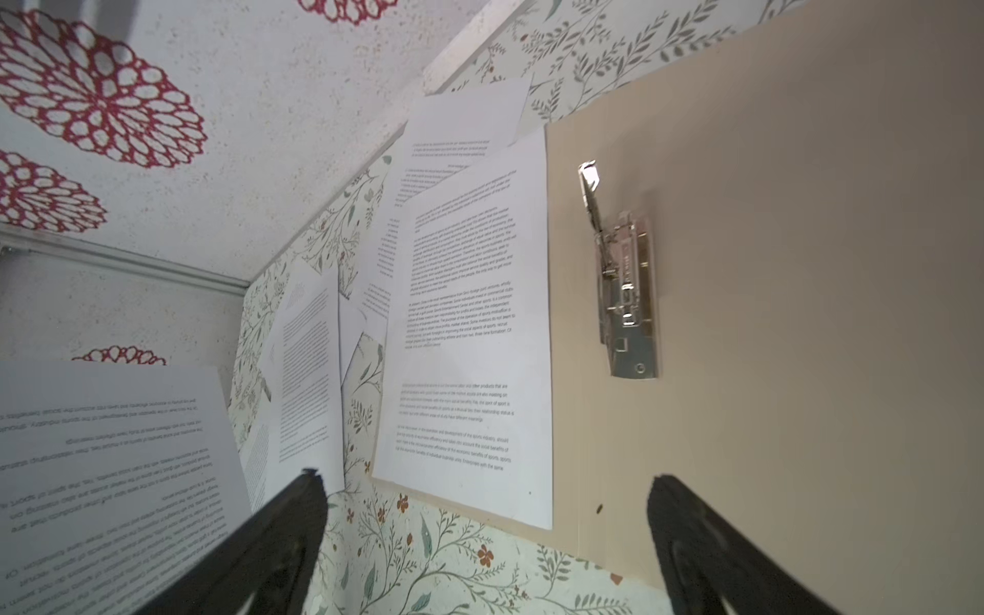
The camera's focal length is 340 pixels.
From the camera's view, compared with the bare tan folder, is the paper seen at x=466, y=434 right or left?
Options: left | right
left
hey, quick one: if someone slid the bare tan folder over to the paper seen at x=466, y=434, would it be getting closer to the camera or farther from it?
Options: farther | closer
farther
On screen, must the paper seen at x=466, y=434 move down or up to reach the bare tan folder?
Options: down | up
up
